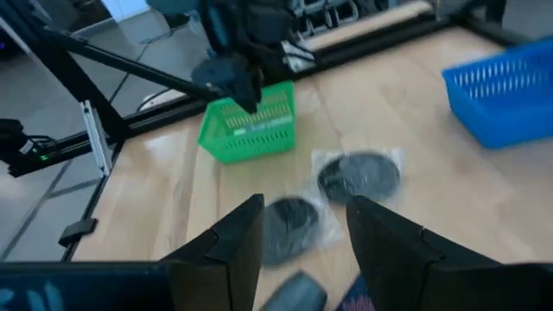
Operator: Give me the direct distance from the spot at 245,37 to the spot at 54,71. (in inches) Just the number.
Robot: 15.6
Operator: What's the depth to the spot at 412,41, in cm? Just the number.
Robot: 54.9
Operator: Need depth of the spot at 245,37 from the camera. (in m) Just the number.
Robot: 0.324
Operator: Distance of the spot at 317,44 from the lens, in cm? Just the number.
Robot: 64.0
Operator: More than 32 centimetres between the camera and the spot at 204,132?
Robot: Yes
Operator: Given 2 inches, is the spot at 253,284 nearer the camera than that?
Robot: No
